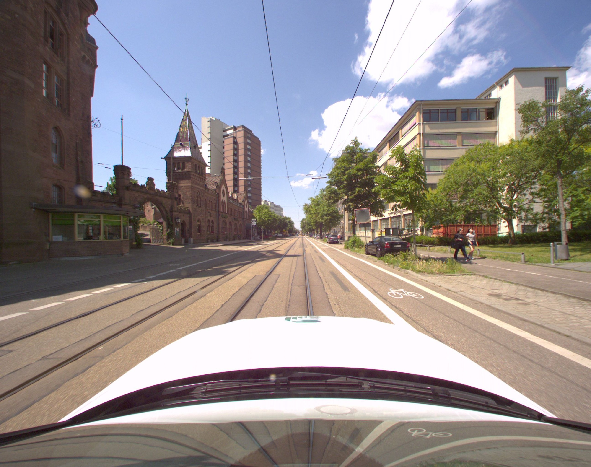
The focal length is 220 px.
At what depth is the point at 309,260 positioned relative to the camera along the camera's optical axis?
12.5m

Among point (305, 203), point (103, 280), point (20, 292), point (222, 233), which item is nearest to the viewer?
point (20, 292)

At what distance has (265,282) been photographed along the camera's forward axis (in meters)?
7.02

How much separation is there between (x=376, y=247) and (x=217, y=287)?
9.73 meters

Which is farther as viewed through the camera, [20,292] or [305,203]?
[305,203]

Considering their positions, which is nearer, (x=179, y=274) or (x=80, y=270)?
(x=179, y=274)

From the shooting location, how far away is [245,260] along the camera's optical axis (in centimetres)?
1275

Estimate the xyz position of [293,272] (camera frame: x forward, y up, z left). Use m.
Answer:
(8.62, -1.57, 0.23)

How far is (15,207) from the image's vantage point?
11.4 m

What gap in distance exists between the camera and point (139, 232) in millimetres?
21968

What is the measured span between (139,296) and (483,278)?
10155 millimetres

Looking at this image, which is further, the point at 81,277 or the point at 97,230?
the point at 97,230

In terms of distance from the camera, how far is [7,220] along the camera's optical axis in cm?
1114

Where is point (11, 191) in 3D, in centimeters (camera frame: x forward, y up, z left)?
(1132, 204, 1474)

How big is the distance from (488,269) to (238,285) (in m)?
9.26

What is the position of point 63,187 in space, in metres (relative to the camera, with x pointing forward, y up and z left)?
(15.00, 2.98, 15.99)

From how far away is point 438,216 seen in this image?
72.0 feet

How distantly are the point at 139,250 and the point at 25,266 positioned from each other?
27.5 ft

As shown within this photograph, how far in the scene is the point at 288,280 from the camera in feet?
24.0

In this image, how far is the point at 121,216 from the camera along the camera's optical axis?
1514cm

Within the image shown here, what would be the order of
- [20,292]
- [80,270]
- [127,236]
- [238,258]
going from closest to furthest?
1. [20,292]
2. [80,270]
3. [238,258]
4. [127,236]

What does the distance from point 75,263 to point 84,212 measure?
3.26 meters

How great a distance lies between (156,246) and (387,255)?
22.8 metres
